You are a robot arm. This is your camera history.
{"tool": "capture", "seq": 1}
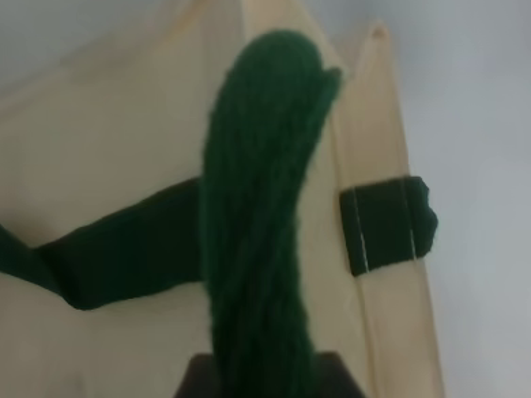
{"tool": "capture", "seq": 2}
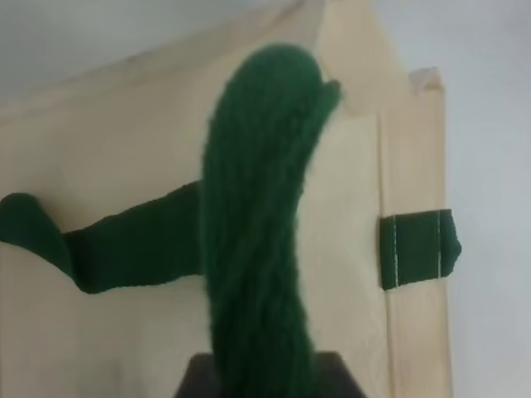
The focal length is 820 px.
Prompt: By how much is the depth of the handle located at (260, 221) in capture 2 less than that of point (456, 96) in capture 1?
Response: 16.5 in

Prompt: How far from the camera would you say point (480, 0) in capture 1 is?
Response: 21.3 in

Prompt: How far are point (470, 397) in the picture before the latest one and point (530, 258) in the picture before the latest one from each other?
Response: 3.6 in

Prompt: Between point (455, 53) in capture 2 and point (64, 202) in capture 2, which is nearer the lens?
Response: Point (64, 202) in capture 2

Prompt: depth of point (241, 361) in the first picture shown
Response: 4.0 in

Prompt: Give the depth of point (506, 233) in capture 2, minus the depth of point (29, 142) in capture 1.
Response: 3.1 in

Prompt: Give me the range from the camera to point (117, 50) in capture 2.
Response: 19.9 in

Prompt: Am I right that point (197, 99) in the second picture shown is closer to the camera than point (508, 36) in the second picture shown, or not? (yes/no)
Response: Yes

